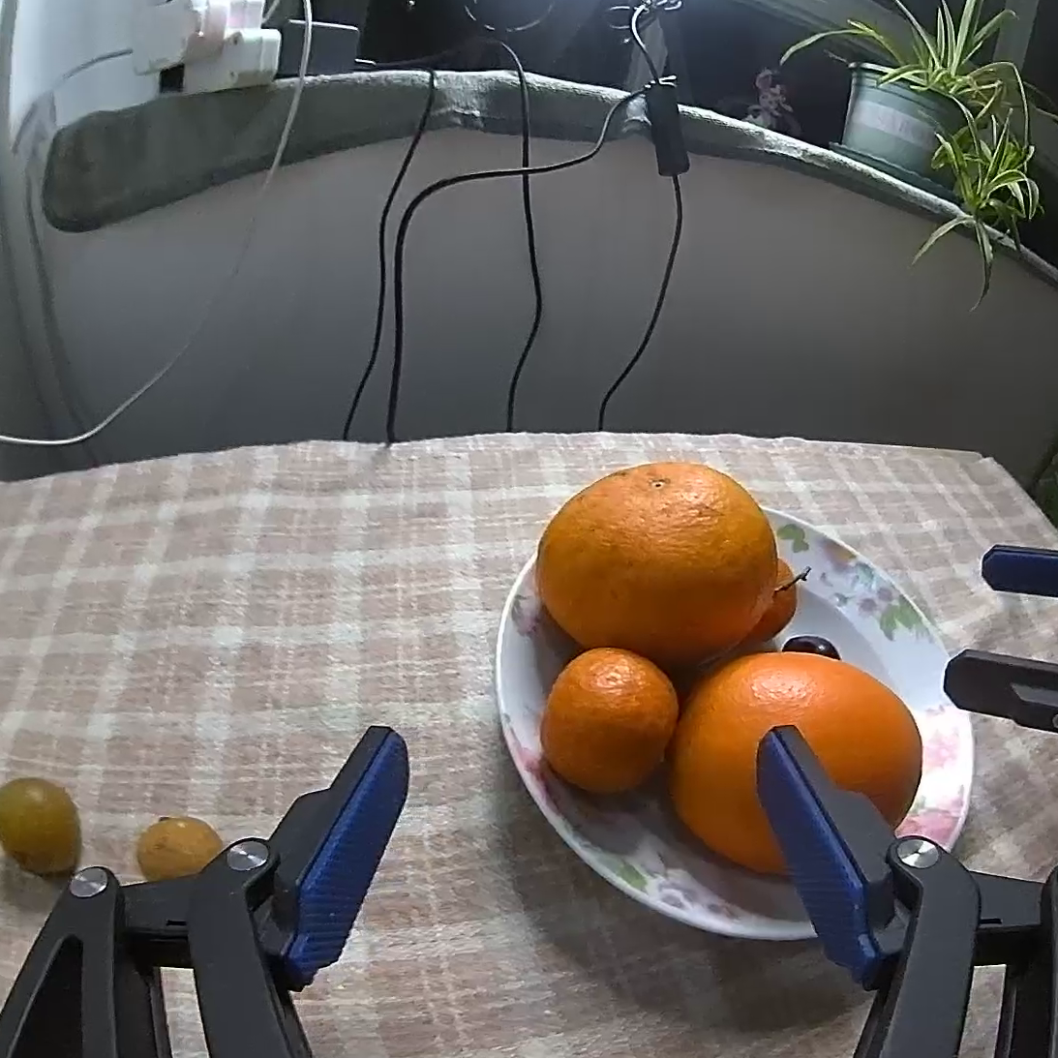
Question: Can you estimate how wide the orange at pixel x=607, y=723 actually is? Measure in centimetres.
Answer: 3.3 cm

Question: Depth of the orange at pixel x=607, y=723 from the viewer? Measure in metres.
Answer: 0.143 m

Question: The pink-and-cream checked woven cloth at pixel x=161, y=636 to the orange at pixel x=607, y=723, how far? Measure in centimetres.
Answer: 17.8 cm

